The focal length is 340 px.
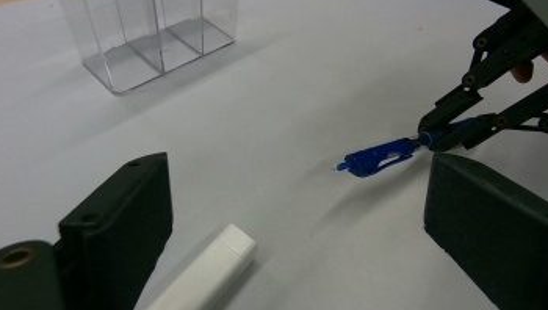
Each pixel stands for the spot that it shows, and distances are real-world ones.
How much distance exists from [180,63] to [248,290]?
0.196 m

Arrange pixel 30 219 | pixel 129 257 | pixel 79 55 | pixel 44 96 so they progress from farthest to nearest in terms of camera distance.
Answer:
1. pixel 79 55
2. pixel 44 96
3. pixel 30 219
4. pixel 129 257

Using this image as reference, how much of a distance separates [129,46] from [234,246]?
0.162 metres

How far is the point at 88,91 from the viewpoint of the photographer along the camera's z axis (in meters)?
0.260

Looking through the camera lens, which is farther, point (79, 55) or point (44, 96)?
point (79, 55)

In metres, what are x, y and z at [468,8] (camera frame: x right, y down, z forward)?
(0.256, -0.193, 0.441)

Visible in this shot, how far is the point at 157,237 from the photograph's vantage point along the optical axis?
86 mm

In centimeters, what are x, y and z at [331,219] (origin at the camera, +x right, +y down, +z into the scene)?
(3.6, 4.1, 21.7)

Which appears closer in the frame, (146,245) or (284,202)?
(146,245)

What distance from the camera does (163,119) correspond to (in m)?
0.252

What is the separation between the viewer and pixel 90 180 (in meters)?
0.212

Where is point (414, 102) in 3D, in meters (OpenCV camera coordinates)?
(0.125, -0.047, 0.303)

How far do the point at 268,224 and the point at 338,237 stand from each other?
0.044 m

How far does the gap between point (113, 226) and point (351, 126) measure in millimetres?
231

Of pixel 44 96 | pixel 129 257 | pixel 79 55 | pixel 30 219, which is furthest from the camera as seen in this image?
pixel 79 55

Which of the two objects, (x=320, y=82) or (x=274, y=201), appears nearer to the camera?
(x=274, y=201)

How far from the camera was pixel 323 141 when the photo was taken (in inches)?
10.19

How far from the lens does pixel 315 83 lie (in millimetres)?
301

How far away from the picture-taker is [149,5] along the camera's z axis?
0.753ft

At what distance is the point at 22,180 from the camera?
205 mm

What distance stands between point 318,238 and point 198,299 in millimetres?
81

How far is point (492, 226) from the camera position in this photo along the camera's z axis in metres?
0.074

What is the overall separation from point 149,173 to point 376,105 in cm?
24.6
